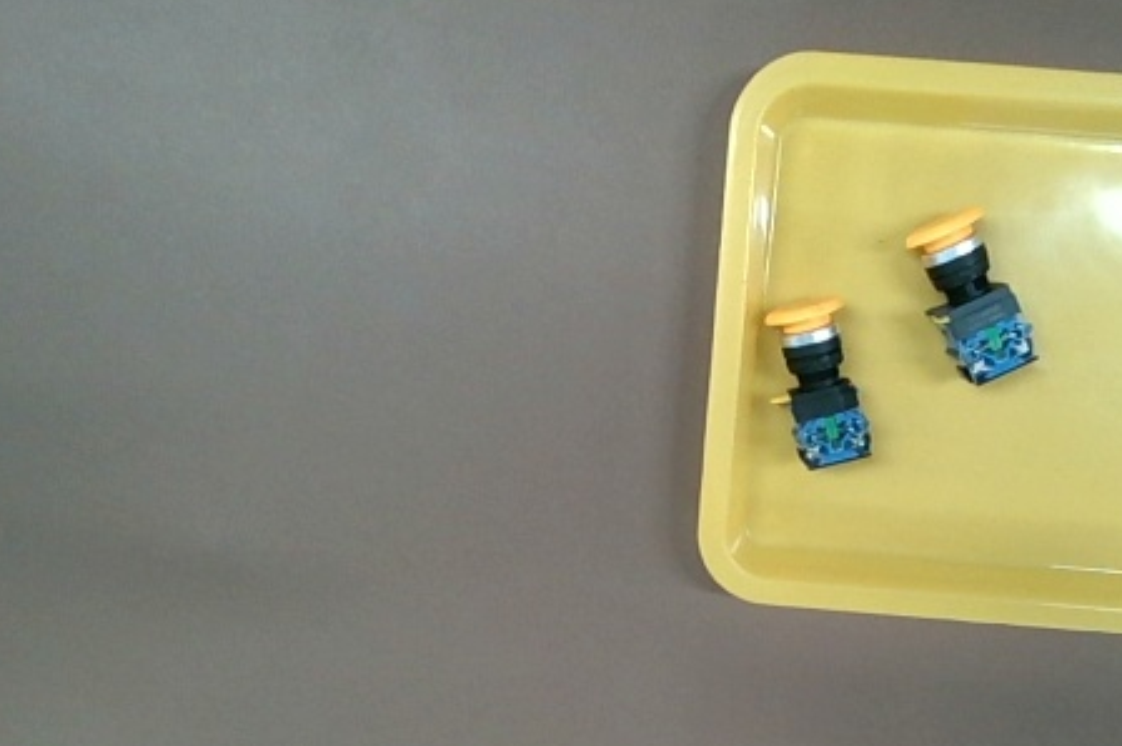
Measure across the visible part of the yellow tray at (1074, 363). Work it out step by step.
Physical size ≈ 26.5 cm
Edges: (1054, 624), (1097, 75)
Size in the image = √((1097 - 1054)² + (624 - 75)²) = 551 px
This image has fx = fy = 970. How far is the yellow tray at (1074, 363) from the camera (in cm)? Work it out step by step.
Distance from the camera = focal length · physical size / size in the image = 970 · 26.5 / 551 = 46.7 cm
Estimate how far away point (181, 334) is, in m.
0.506
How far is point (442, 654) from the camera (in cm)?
53.8
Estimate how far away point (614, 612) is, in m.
0.529
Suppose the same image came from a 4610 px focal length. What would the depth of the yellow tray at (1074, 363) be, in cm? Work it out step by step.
Distance from the camera = focal length · physical size / size in the image = 4610 · 26.5 / 551 = 221.7 cm
